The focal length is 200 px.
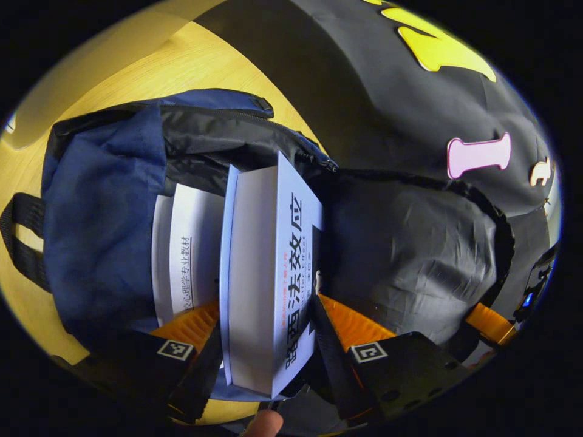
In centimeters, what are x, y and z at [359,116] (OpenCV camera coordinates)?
(16.2, -26.8, 36.7)

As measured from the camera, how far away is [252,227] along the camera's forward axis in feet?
0.286

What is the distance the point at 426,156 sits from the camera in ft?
1.353

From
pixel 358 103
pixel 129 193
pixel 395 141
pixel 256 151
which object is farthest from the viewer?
pixel 395 141

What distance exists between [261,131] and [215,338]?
164 mm

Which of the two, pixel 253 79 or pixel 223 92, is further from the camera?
pixel 253 79

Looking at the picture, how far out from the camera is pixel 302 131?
40.4cm

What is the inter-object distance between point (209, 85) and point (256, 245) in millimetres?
268

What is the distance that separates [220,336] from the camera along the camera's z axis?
78 millimetres

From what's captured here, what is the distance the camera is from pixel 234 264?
0.283 feet

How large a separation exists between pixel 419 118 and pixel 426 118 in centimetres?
1.9

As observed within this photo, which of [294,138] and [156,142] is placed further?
[294,138]

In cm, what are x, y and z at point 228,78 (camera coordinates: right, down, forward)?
(-9.7, -25.8, 21.8)

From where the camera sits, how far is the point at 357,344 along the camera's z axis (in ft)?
0.217

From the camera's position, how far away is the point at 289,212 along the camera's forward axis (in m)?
0.099

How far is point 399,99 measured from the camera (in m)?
0.288

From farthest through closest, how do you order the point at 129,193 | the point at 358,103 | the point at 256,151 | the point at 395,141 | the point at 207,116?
the point at 395,141
the point at 358,103
the point at 256,151
the point at 207,116
the point at 129,193

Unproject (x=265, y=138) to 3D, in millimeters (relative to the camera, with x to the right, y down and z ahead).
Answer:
(-20, -74, 143)

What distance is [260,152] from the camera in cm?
14.6

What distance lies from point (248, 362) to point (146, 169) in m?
0.153

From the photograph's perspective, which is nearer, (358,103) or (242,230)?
(242,230)

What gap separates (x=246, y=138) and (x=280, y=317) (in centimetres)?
13.8

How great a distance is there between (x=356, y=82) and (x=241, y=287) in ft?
1.422
